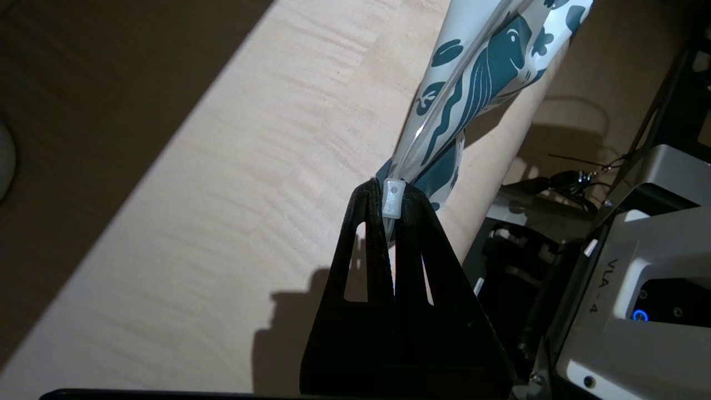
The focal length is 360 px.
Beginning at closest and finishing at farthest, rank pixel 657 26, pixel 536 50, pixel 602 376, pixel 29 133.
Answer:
pixel 536 50
pixel 29 133
pixel 602 376
pixel 657 26

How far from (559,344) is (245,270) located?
344 mm

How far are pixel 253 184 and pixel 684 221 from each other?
365mm

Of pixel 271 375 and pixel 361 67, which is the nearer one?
pixel 271 375

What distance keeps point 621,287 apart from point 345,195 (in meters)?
0.299

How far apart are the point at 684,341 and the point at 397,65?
0.284 meters

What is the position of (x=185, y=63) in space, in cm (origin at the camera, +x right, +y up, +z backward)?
(-11.9, 9.9, -25.3)

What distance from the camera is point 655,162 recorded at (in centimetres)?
40.4

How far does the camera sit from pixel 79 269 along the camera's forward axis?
218 mm

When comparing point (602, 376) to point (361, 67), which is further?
point (602, 376)

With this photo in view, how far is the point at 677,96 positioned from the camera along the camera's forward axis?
428 mm

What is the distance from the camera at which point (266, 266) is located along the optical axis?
226 millimetres

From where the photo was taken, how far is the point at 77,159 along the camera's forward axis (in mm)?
233

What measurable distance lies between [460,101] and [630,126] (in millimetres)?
1318

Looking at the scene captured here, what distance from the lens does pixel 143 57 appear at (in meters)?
0.252

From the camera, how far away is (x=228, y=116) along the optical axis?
0.247 meters

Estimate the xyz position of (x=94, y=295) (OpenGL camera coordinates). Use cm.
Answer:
(-15.6, -5.4, -21.5)

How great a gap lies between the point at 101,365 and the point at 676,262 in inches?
17.46

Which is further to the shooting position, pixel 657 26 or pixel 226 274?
pixel 657 26

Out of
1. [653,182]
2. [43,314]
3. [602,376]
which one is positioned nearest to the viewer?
[43,314]

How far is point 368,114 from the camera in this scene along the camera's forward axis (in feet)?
0.830

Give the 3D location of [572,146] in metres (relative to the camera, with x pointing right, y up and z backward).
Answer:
(0.663, 0.178, -1.105)

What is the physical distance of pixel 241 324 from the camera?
218mm
